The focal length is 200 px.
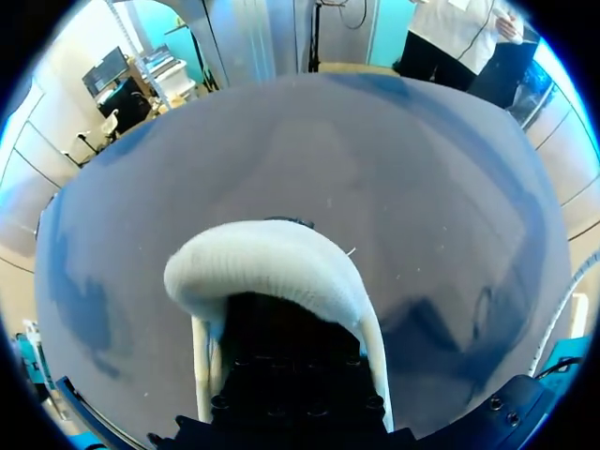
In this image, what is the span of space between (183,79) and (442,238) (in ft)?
6.326

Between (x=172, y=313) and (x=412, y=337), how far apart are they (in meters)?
0.204

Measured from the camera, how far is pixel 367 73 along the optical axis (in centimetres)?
24.3

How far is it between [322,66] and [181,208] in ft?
7.097

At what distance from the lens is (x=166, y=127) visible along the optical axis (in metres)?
0.217

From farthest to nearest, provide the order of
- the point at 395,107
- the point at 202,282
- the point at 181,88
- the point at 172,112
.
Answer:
1. the point at 181,88
2. the point at 172,112
3. the point at 395,107
4. the point at 202,282

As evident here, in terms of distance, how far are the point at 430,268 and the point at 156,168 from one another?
1.032ft

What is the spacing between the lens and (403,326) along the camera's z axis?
0.128 meters

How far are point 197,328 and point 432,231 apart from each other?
0.189 metres

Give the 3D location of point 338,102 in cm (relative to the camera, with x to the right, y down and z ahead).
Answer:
(5.1, -16.1, 21.1)

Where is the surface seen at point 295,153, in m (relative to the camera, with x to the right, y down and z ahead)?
(-0.003, -0.074, 0.184)

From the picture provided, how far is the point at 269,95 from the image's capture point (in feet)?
0.726

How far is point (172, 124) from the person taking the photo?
0.218m

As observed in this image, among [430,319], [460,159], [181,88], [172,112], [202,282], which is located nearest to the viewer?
[202,282]

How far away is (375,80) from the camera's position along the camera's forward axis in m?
0.235

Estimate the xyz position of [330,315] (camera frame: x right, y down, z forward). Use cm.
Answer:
(1.0, 2.8, 6.0)

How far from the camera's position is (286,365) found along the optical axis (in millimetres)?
62

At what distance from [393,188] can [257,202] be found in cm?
12.4

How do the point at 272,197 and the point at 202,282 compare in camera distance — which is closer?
the point at 202,282

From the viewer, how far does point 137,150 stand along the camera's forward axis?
20.8cm

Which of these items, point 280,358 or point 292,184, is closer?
point 280,358

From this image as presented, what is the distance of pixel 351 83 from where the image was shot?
0.749 ft

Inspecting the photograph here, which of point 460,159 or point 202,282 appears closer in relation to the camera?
point 202,282
